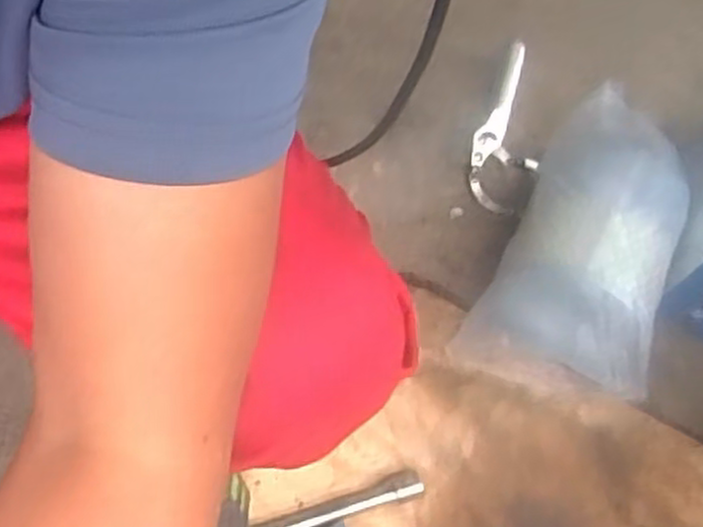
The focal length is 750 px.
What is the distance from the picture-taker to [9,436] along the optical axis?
62.8cm

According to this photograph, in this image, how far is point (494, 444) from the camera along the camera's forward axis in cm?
68.5

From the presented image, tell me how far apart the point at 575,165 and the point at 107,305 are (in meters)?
0.617

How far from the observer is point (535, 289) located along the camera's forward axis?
28.26 inches

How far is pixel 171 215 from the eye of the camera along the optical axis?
22.1 cm

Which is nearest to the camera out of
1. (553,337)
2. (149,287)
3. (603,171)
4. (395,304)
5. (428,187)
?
(149,287)

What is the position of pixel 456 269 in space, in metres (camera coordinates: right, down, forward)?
(0.104, 0.005, 0.805)

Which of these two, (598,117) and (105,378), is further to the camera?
(598,117)

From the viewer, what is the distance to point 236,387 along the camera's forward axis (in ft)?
0.868

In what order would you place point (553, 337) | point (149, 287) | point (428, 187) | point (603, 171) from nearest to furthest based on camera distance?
point (149, 287)
point (553, 337)
point (603, 171)
point (428, 187)

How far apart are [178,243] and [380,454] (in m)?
0.483

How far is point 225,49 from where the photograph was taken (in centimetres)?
21.6

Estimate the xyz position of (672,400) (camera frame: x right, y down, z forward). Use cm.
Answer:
(30.1, 12.9, 78.5)

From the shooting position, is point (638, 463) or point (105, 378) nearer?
point (105, 378)

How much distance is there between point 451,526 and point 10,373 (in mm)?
407

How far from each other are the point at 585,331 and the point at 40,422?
50.4cm

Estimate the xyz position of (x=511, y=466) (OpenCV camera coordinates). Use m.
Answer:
(0.132, 0.172, 0.681)

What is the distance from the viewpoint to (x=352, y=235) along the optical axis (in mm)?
353

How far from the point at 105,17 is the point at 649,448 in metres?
0.665

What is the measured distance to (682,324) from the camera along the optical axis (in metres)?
0.801

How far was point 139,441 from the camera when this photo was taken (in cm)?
23.5

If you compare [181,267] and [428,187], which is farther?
[428,187]
